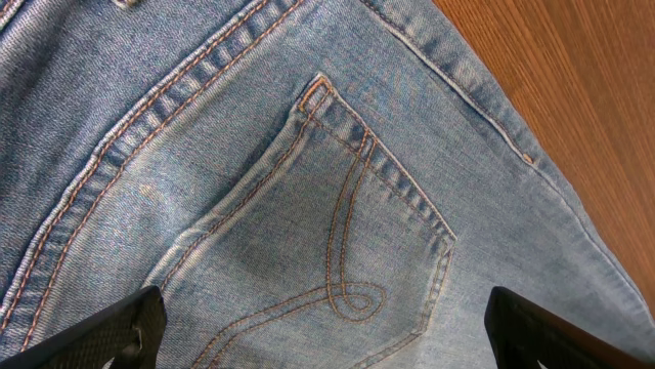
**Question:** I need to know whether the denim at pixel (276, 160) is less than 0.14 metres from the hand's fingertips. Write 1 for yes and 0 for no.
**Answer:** 1

